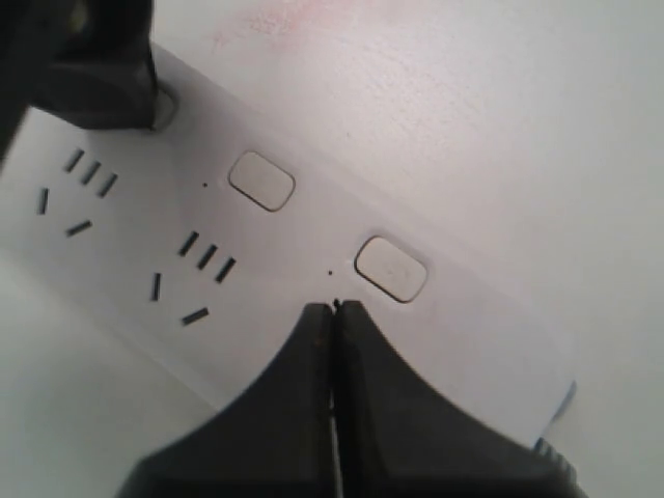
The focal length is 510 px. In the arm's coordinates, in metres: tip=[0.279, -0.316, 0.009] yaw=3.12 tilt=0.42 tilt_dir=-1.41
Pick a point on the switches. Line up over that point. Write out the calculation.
Switches: pixel (390, 269)
Where the gripper would land: (344, 338)
Gap right in the picture ≈ 0.014 m
Gap up in the picture ≈ 0.021 m
Picture right, in the arm's axes = (cos(yaw), sin(yaw)) = (cos(3.12), sin(3.12)) = (-1.000, 0.022)
Picture up, in the arm's axes = (-sin(yaw), cos(yaw)) = (-0.022, -1.000)
Move = gap right * picture right + gap up * picture up = 0.014 * (-1.000, 0.022) + 0.021 * (-0.022, -1.000) = (-0.014, -0.021) m
Goal = tip + move = (0.279, -0.316) + (-0.014, -0.021) = (0.265, -0.337) m
Length of the move = sqrt((-0.014)^2 + (-0.021)^2) = 0.025 m
Already lined up (within 0.02 m)? 0.025 >= 0.02, so no
